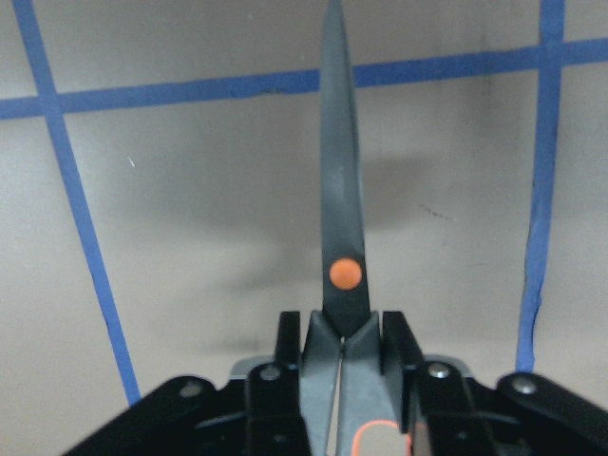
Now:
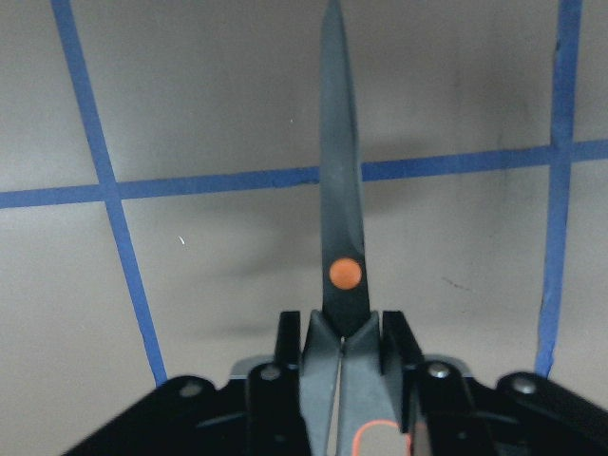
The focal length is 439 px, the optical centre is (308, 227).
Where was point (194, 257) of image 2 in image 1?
[145, 181]
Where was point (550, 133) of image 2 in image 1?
[539, 30]
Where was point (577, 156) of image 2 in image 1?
[568, 58]
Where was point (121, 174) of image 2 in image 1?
[62, 83]
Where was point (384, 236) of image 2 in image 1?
hidden
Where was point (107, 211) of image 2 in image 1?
[48, 127]
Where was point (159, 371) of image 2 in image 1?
[110, 314]
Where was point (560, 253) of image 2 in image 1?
[550, 172]
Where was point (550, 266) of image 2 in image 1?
[539, 187]
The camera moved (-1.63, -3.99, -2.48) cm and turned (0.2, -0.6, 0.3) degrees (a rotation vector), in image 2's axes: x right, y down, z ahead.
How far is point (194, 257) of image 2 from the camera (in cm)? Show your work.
Same point in image 1: (145, 181)
Lens distortion: small
Corrected for the turn = (145, 181) rotated by (-0.2, 0.6, -0.3) degrees = (150, 184)
Parallax in y = 184 - 257 = -73 px
Pixels from centre = 184 - 227 = -43 px
Depth = (focal length × move down - pixels from centre × move ahead) / parallax = (439 × (-3.99) - (-43) × (-2.48)) / (-73) = (-1751.61 - 106.64) / (-73) = -1858.25 / (-73) = 25.5 cm
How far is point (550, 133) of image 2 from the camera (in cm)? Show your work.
Same point in image 1: (539, 30)
Lens distortion: small
Corrected for the turn = (539, 30) rotated by (-0.2, 0.6, -0.3) degrees = (543, 30)
Parallax in y = 30 - 133 = -103 px
Pixels from centre = 30 - 227 = -197 px
Depth = (focal length × move down - pixels from centre × move ahead) / parallax = (439 × (-3.99) - (-197) × (-2.48)) / (-103) = (-1751.61 - 488.56) / (-103) = -2240.17 / (-103) = 21.7 cm
